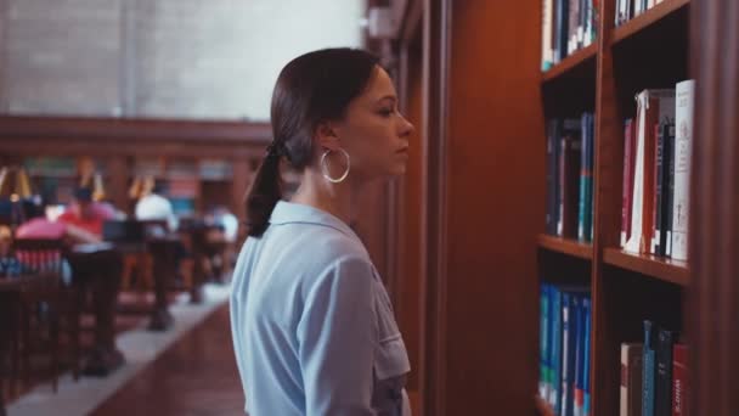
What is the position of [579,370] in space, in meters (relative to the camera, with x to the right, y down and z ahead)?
(0.48, 0.37, 1.74)

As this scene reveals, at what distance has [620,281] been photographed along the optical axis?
56.2 inches

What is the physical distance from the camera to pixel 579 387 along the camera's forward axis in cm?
173

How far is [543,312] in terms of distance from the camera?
1992 millimetres

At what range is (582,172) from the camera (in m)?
1.72

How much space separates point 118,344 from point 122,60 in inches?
266

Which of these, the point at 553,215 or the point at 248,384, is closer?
the point at 248,384

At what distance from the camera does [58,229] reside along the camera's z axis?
235 inches

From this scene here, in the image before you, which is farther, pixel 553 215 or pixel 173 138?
pixel 173 138

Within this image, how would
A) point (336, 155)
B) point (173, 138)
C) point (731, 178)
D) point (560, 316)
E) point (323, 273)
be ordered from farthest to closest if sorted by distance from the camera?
1. point (173, 138)
2. point (560, 316)
3. point (336, 155)
4. point (323, 273)
5. point (731, 178)

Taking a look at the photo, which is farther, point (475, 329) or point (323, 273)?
point (475, 329)

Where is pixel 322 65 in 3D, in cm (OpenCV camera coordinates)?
(-8, -24, 127)

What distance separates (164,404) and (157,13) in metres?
9.01

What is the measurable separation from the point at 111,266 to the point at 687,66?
5141mm

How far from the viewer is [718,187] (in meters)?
0.54

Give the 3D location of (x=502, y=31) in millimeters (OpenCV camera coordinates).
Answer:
(355, -471, 2033)

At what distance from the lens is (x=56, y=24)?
12.2 m

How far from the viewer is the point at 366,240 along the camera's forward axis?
638 centimetres

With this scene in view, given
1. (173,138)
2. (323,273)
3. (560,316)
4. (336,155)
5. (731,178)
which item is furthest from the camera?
(173,138)

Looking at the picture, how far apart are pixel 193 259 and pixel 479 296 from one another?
7.89 meters

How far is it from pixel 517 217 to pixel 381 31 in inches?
111

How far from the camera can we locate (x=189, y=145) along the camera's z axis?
1184 centimetres

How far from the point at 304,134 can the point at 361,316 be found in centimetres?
35
